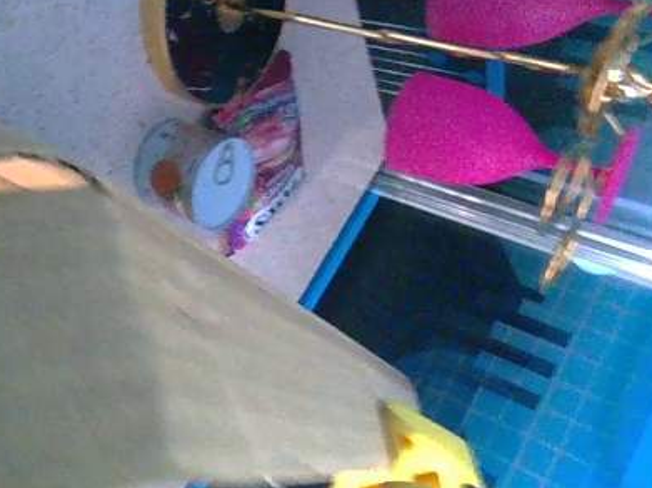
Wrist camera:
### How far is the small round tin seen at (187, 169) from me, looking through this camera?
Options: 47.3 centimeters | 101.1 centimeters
47.3 centimeters

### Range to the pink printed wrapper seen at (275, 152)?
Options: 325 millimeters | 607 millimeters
607 millimeters

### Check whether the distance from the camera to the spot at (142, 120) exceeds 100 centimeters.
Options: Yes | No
No

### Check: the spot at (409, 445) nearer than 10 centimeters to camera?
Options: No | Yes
No

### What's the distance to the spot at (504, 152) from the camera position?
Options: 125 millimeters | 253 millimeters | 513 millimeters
513 millimeters

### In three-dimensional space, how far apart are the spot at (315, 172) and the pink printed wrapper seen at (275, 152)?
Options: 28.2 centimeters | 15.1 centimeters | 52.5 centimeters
15.1 centimeters

